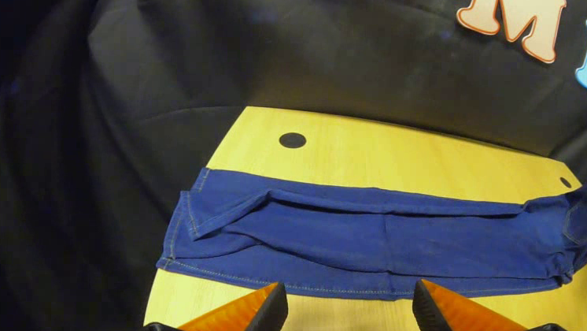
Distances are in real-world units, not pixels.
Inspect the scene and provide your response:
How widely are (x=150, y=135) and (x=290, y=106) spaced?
0.397m

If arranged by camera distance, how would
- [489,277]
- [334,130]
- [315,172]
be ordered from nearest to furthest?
[489,277]
[315,172]
[334,130]

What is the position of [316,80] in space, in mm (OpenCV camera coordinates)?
(43, -215, 536)

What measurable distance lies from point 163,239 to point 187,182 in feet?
0.795

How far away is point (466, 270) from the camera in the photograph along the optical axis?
0.265 m

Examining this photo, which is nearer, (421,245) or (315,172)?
(421,245)

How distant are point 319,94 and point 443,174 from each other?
0.345 metres

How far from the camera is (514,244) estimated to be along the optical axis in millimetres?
289

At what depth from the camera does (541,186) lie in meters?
0.418

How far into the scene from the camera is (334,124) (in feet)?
1.926

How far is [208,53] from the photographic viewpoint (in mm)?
509

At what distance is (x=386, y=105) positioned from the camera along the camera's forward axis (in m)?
0.547

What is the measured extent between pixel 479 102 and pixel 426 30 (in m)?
0.239

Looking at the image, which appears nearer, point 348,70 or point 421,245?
point 421,245

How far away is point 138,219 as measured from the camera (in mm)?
659

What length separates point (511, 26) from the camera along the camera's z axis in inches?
10.98

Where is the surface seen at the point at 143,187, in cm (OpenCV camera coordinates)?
(-47.6, 6.4, 68.6)

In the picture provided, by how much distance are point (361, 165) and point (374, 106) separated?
0.193m

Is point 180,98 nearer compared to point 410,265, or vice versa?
point 410,265

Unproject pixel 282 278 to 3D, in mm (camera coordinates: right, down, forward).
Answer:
(-19, 154, 280)

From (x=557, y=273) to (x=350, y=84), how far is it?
24.45 inches

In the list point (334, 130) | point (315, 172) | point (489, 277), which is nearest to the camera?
point (489, 277)

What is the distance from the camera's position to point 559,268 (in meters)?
0.219
